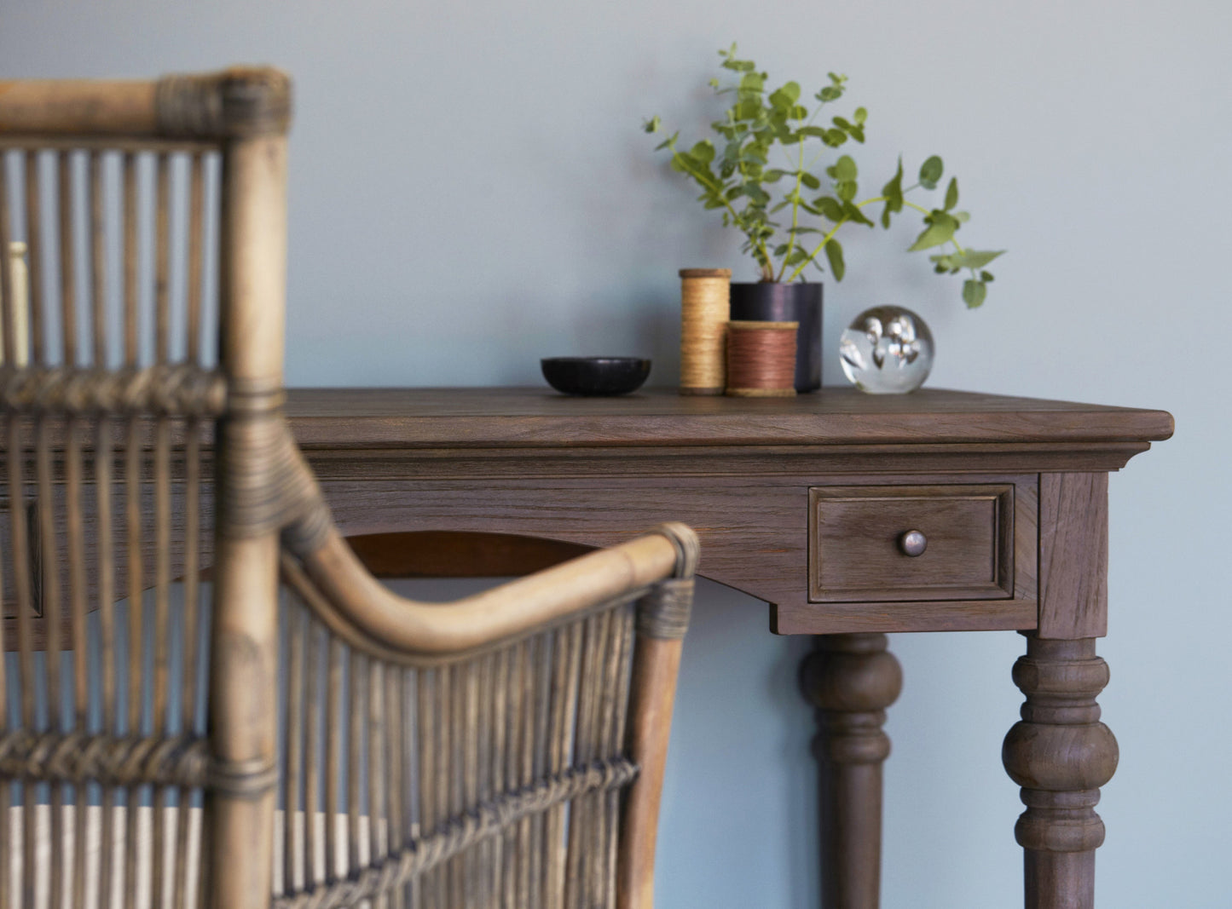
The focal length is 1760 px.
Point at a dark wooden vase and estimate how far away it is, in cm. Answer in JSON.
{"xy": [788, 311], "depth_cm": 192.3}
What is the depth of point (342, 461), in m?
1.564
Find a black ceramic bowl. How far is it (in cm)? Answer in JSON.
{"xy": [595, 375], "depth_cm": 180.6}
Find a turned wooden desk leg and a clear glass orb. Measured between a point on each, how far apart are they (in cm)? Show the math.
Turned wooden desk leg: pixel (1065, 699), depth ≈ 164.3 cm
Clear glass orb: pixel (886, 351), depth ≈ 190.0 cm
Difference across the image ≈ 36.2 cm
Depth difference = 190.0 − 164.3 = 25.7 cm
Total distance = √(difference across the image² + depth difference²) = √(36.2² + 25.7²) = 44.4 cm
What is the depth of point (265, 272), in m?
1.078
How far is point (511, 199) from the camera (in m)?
2.044
